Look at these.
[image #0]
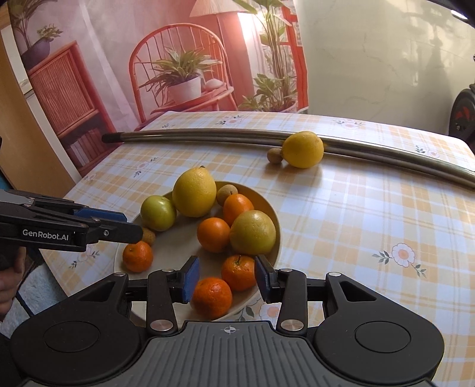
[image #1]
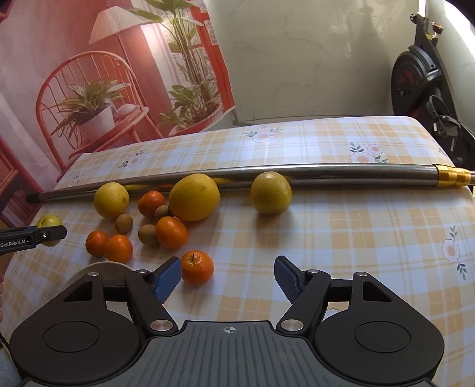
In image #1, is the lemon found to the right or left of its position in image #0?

left

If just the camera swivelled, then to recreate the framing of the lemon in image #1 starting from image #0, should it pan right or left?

right

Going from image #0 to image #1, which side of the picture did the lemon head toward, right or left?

left

